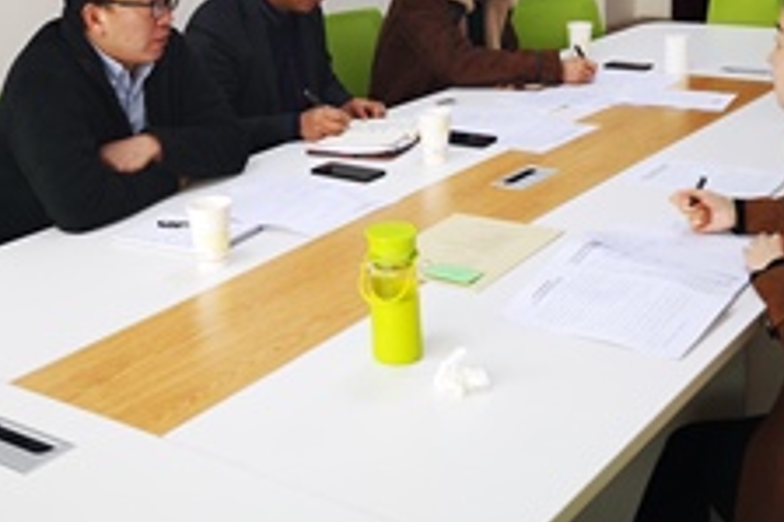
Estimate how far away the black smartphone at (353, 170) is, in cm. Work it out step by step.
Edges: (312, 167), (384, 177)
Actual size parallel to the image plane: about 15.3 cm
Size in the image = sqrt((384 - 312)^2 + (177 - 167)^2) = 73 px
Focal length: about 1220 px
Depth = focal length * actual size / size in the image = 1220 * 15.3 / 73 = 255.7 cm
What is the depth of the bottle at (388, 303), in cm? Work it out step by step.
Edges: (388, 221), (395, 367)
Actual size parallel to the image plane: about 19.6 cm
Size in the image = sqrt((395 - 388)^2 + (367 - 221)^2) = 146 px
Depth = focal length * actual size / size in the image = 1220 * 19.6 / 146 = 163.8 cm
